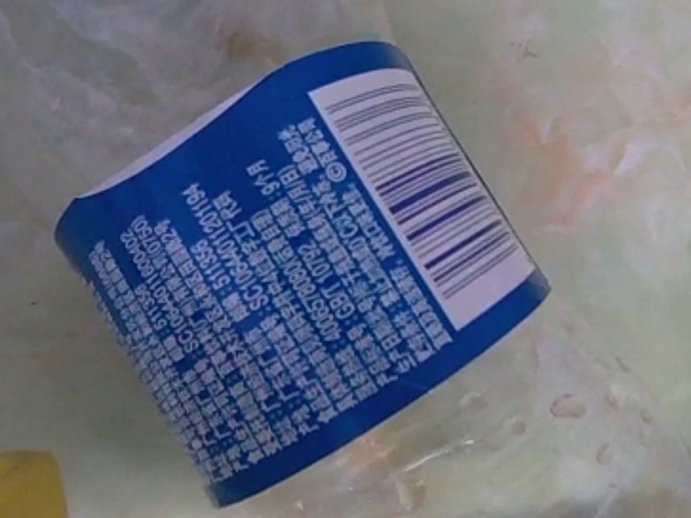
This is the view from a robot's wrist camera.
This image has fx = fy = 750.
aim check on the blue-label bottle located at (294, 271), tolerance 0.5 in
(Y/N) N
